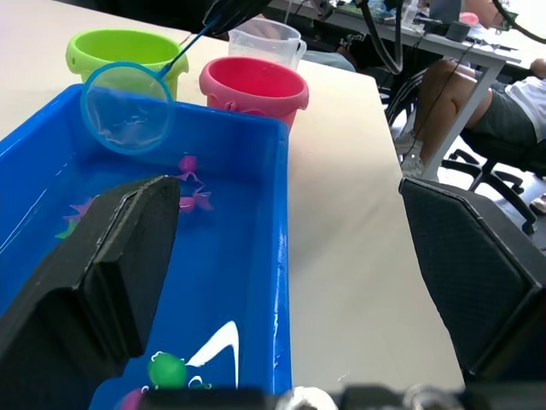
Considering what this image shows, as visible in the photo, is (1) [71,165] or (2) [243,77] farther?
(2) [243,77]

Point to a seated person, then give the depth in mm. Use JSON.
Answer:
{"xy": [504, 93], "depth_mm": 1213}

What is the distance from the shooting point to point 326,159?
1.411ft

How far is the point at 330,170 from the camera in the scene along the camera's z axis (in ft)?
1.346

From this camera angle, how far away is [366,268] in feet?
0.984

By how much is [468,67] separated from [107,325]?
4.512 feet

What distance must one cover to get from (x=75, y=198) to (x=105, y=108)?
0.265ft

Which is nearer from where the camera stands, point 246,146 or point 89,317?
point 89,317

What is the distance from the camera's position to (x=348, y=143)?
473mm

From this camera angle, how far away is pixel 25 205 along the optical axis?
24.1 centimetres

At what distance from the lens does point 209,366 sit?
0.651 feet

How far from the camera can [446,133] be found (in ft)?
4.098

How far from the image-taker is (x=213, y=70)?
0.343 m

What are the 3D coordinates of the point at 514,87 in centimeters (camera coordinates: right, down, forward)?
(90.3, -44.0, 122.7)

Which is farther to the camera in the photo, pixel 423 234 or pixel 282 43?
pixel 282 43

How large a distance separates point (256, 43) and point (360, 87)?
0.268m

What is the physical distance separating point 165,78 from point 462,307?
31.7cm

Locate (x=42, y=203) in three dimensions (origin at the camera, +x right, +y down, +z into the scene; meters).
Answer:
(-0.177, -0.002, 0.256)
